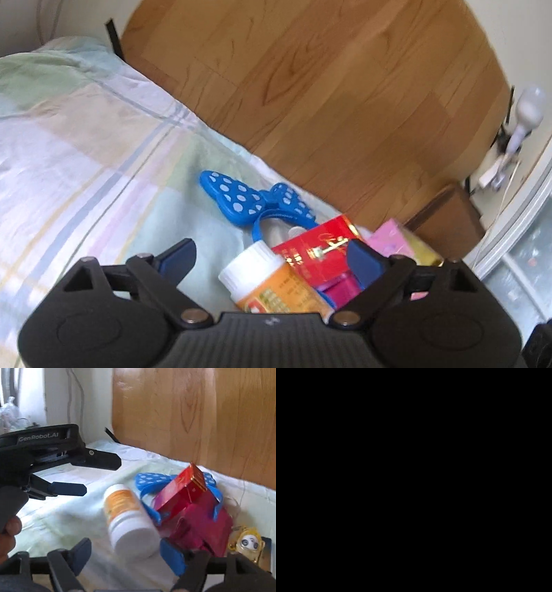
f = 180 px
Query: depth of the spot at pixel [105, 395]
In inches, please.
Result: 21.6
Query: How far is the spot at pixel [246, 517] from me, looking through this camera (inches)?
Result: 9.4
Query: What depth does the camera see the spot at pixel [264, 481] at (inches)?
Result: 13.8
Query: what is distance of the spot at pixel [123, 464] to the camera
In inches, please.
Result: 17.3
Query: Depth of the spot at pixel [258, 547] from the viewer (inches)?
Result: 6.1
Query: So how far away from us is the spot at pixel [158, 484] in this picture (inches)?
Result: 10.5
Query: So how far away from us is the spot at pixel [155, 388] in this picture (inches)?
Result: 17.0
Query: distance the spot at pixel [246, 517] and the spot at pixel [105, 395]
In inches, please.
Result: 21.4
